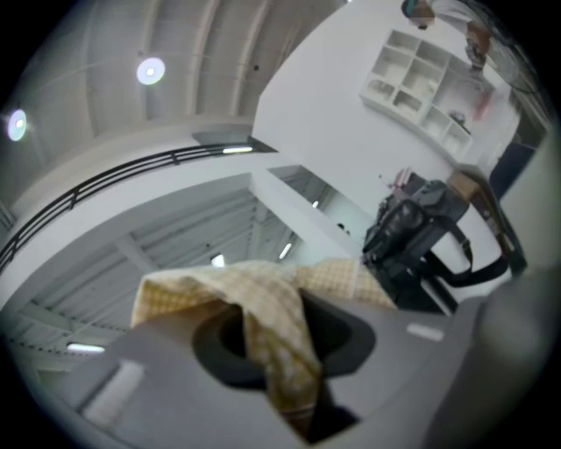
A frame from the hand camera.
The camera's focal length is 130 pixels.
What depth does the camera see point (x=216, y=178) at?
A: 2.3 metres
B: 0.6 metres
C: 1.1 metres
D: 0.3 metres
C
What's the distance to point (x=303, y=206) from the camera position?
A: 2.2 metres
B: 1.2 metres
B
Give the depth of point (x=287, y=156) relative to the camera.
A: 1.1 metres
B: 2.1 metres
B
